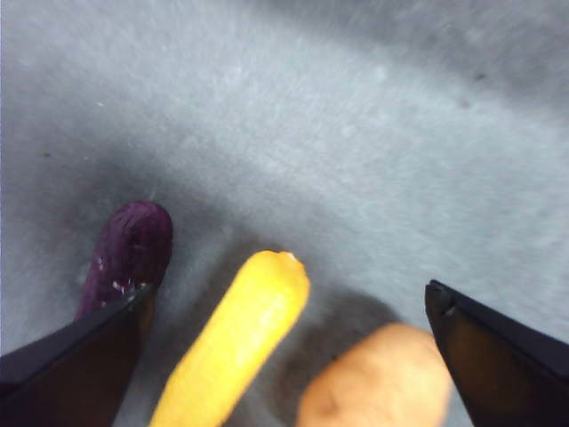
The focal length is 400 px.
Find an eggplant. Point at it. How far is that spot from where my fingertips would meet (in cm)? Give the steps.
Where the fingertips would meet: at (291, 295), depth ≈ 13.3 cm
Eggplant: at (130, 253), depth ≈ 23.9 cm
Forward = object depth - fingertip depth = 23.9 - 13.3 = 10.6 cm
Right of the fingertips ≈ -9.5 cm
Down from the fingertips ≈ -0.3 cm
Straight-line distance = √(forward² + right² + down²) = √(10.6² + (-9.5)² + (-0.3)²) = 14.2 cm
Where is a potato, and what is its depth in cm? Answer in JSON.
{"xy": [377, 377], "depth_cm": 5.7}
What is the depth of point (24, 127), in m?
0.30
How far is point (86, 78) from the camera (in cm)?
30.4
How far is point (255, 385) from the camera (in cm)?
7.4
